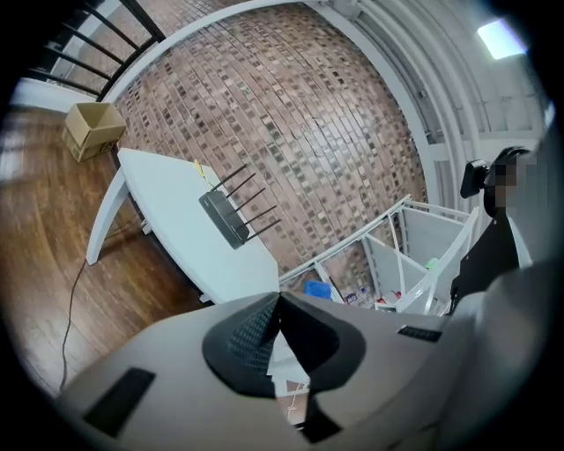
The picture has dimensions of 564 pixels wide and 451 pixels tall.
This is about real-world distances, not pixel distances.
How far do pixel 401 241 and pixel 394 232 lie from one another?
0.61 meters

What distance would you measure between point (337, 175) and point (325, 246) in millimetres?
529

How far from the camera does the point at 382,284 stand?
1.02 meters

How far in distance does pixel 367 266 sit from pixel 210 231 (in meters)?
1.31

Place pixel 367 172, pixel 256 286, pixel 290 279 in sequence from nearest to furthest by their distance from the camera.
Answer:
1. pixel 256 286
2. pixel 367 172
3. pixel 290 279

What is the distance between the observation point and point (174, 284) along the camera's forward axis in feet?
2.70

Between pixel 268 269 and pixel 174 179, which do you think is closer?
pixel 174 179

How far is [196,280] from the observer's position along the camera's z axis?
0.29 meters

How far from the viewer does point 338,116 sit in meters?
0.74

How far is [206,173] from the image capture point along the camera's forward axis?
656 mm

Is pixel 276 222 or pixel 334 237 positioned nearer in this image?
pixel 276 222

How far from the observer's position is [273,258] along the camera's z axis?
963mm

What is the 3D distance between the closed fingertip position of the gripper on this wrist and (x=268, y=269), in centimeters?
68.0

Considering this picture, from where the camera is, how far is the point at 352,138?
0.79 metres

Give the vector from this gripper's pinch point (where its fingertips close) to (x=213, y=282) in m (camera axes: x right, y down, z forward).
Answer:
(-0.193, 0.108, 0.213)

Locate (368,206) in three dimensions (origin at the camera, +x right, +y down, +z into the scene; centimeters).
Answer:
(69.1, -13.4, 93.7)

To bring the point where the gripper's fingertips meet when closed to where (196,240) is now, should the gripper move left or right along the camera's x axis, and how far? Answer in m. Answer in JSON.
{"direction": "left", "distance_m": 0.256}

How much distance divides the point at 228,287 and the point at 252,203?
1.955 ft

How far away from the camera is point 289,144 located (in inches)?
30.72

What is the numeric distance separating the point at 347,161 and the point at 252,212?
29.89 inches

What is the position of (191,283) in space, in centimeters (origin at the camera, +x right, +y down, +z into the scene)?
(-79.4, 53.0, 98.7)

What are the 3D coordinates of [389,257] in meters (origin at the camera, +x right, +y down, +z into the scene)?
(0.711, 0.227, 0.723)

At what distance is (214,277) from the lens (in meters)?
0.34

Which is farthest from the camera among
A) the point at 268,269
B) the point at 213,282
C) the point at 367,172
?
the point at 367,172

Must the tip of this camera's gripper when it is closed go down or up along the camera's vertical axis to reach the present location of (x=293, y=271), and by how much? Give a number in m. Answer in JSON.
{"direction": "down", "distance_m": 0.311}

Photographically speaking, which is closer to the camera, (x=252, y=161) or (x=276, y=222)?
(x=276, y=222)

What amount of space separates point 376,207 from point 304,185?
0.64 meters
